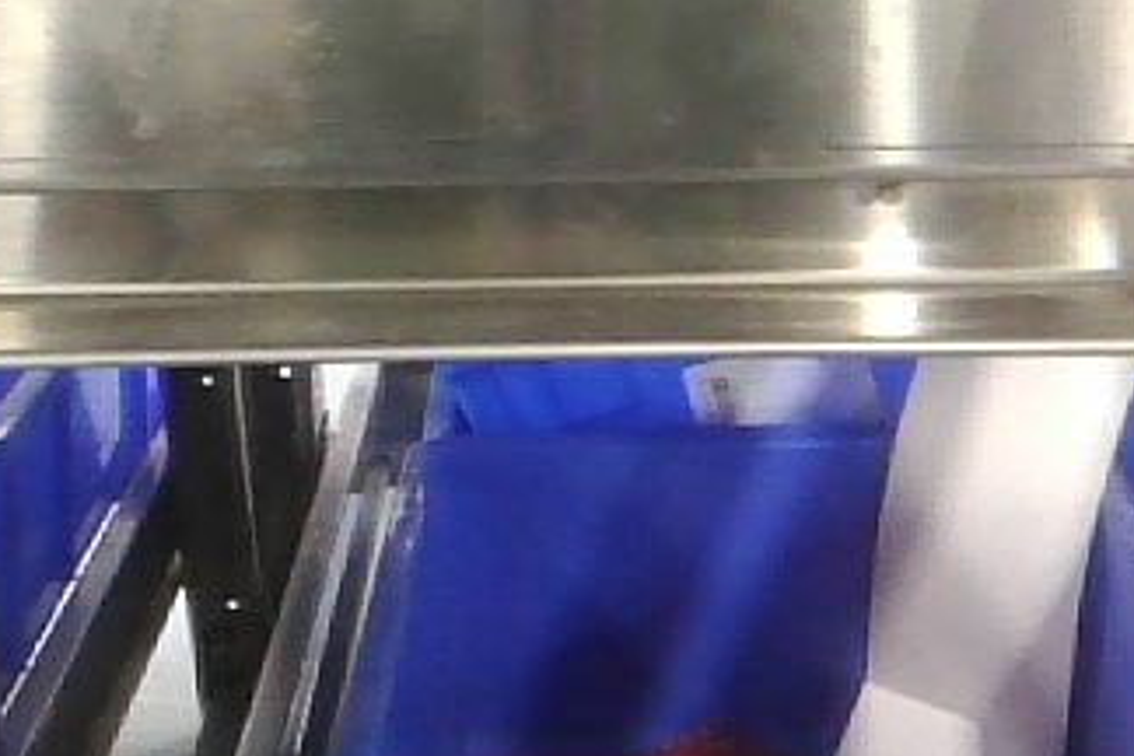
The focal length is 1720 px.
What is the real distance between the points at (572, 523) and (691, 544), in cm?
6.3
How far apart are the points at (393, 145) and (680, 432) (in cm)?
68.4
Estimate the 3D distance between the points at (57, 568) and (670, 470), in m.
0.414
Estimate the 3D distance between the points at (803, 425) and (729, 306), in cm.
63.7
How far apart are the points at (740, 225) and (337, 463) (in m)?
0.969
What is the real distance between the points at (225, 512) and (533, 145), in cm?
104.8
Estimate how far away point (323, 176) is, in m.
0.275
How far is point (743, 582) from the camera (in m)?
0.895
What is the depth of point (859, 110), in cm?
27.2
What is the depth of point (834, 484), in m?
0.875
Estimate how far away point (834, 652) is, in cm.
90.7
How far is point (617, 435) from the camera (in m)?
0.931
